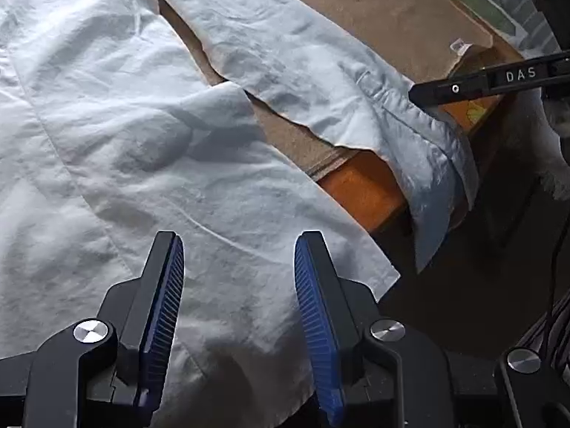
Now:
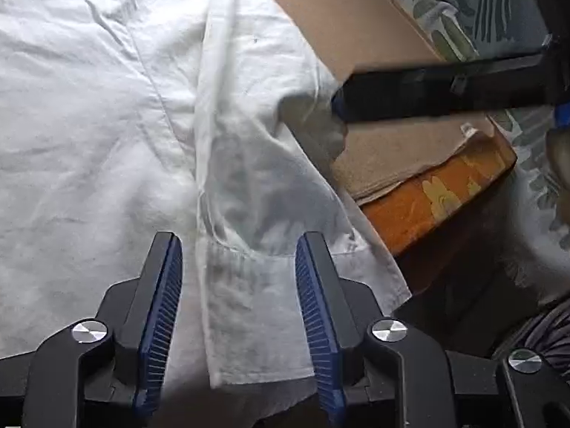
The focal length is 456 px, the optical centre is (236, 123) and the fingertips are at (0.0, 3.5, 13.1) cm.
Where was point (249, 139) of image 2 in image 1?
[154, 134]
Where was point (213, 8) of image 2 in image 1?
out of view
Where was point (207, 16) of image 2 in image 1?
[103, 6]
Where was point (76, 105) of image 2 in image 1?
out of view
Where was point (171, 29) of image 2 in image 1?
[56, 35]
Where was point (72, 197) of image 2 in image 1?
out of view
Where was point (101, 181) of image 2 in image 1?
out of view
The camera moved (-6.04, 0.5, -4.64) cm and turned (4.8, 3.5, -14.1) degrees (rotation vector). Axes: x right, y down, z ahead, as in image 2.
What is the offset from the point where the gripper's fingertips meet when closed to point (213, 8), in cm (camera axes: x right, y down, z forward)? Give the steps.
In image 1: out of view, so can't triangulate
Depth: about 30.9 cm
Right of the camera: about -1.6 cm
Down from the camera: about -8.0 cm
Offset = (right, down, depth) - fingertips = (-1.6, -8.0, 30.9) - (0.0, 3.5, 13.1) = (-1.6, -11.5, 17.8) cm
Between the fingers? no
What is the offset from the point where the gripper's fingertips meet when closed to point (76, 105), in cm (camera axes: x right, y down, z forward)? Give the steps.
In image 1: out of view, so can't triangulate
Depth: about 20.6 cm
Right of the camera: about -7.5 cm
Down from the camera: about -0.8 cm
Offset = (right, down, depth) - fingertips = (-7.5, -0.8, 20.6) - (0.0, 3.5, 13.1) = (-7.5, -4.3, 7.5) cm
Between the fingers? no
